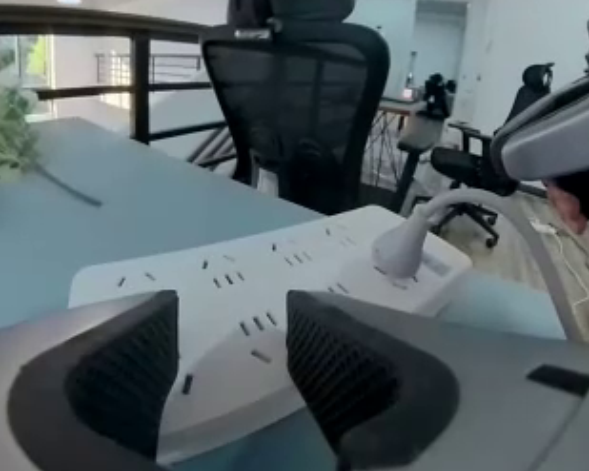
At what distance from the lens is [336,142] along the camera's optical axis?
0.629 meters

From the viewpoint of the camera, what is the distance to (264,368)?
0.105m

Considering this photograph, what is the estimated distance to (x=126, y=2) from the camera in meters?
3.712

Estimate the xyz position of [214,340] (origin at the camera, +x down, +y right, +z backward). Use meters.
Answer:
(0.042, -0.030, -0.112)

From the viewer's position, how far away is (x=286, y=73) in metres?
0.560

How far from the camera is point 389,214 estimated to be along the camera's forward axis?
0.229 meters

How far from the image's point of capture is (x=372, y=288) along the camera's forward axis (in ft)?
0.503

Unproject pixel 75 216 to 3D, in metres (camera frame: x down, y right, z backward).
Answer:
(-0.006, -0.180, -0.199)

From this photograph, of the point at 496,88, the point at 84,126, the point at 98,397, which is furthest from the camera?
the point at 496,88

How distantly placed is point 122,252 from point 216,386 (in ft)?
0.432

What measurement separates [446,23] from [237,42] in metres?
4.943

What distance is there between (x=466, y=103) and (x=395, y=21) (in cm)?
175.5

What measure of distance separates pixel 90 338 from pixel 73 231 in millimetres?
165

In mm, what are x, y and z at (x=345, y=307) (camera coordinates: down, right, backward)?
(23, 16, -96)

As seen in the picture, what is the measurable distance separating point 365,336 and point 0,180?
1.167ft

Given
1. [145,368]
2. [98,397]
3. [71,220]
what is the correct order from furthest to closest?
[71,220] → [145,368] → [98,397]

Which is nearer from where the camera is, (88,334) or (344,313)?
(88,334)

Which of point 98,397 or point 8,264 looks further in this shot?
point 8,264

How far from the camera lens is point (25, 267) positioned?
14.2cm

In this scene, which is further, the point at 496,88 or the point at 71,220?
the point at 496,88

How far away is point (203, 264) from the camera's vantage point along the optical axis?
14.6 centimetres

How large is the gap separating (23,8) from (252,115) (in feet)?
2.182

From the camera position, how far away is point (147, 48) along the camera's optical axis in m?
0.692
